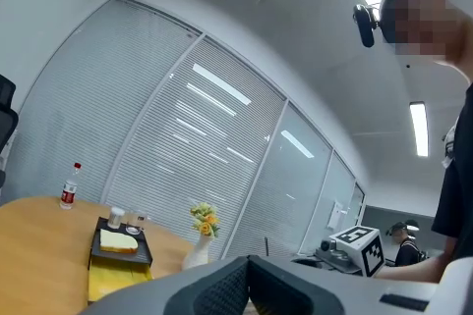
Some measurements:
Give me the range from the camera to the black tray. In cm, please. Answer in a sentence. The range from the camera to the black tray is 44.1 centimeters.
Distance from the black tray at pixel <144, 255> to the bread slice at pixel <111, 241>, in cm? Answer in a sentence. The segment joining the bread slice at pixel <111, 241> and the black tray at pixel <144, 255> has a length of 12.4 centimeters.
